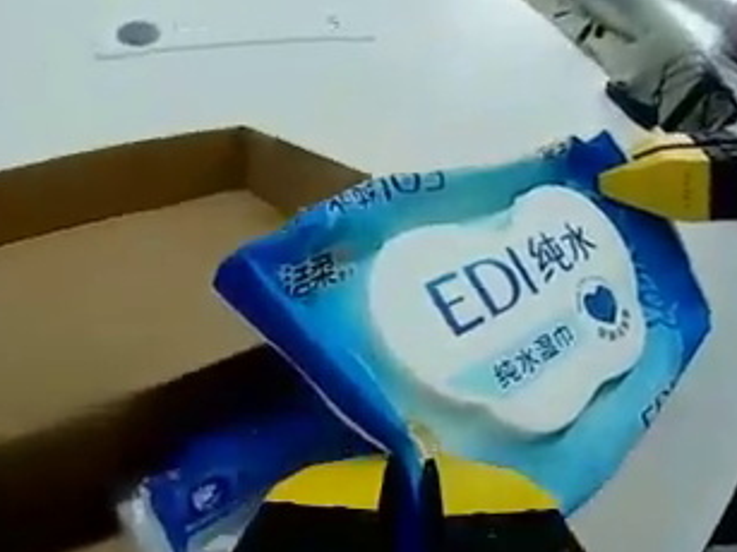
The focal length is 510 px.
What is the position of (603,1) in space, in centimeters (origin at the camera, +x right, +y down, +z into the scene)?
(128.3, -150.0, 226.4)

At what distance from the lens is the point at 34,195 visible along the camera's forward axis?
226mm

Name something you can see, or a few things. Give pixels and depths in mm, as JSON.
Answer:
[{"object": "blue wet-wipe pack", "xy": [507, 301], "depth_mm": 138}]

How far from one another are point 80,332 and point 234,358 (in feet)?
0.214

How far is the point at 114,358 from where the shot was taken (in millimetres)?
161

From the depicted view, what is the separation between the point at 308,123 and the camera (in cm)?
38.5

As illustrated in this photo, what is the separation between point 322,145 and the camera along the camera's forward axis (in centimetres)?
37.6

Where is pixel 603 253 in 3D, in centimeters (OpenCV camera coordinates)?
(8.4, -0.7, 16.7)

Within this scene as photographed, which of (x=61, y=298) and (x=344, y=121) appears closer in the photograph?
(x=61, y=298)

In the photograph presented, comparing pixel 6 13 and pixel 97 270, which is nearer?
pixel 97 270

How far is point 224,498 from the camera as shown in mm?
172

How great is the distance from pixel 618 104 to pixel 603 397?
0.665 meters

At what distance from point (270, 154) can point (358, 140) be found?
0.131 metres

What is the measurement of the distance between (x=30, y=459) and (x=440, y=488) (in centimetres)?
14.0

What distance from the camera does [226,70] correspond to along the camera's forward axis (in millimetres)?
389

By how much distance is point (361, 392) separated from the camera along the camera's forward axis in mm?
110

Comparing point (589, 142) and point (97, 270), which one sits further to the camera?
point (97, 270)

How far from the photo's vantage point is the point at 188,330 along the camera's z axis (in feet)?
0.587
